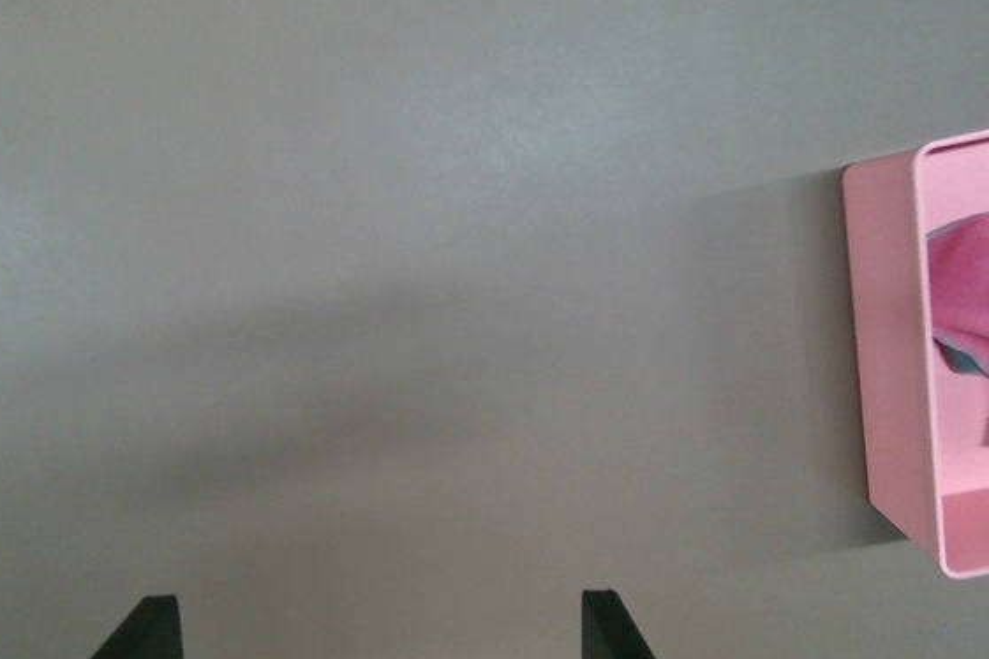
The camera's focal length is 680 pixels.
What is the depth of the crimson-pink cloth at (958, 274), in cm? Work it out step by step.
Actual size ≈ 12.5 cm
Edges: (958, 221), (958, 370)
Size in the image = 370 - 221 = 149 px
Depth = focal length × actual size / size in the image = 680 × 12.5 / 149 = 57.0 cm
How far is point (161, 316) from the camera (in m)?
0.577
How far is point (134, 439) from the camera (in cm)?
60.0
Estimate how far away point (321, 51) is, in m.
0.531
